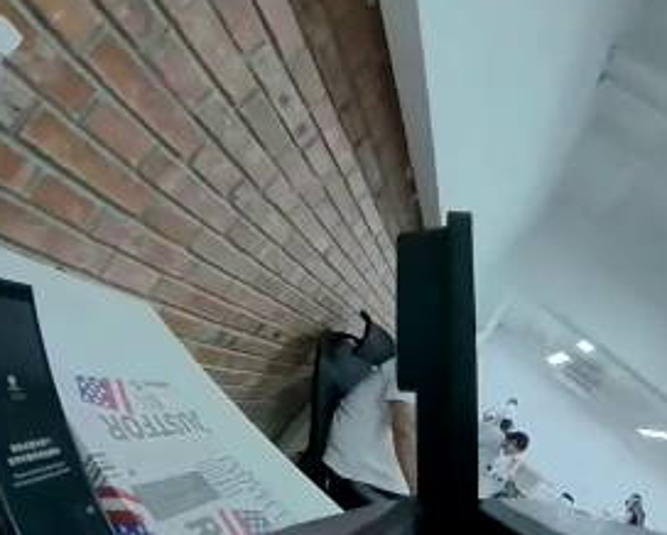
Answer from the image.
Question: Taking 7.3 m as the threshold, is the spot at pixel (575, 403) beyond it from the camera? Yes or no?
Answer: No

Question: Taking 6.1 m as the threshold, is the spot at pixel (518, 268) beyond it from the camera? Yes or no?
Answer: No

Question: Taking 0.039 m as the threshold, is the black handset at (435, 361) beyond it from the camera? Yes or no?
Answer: Yes

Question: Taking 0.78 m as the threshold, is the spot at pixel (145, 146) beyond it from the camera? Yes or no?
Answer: No

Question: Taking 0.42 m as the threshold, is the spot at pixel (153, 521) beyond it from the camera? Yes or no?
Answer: No

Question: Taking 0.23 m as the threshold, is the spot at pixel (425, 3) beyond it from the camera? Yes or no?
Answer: Yes

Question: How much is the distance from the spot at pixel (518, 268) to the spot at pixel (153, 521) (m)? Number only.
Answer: 3.16

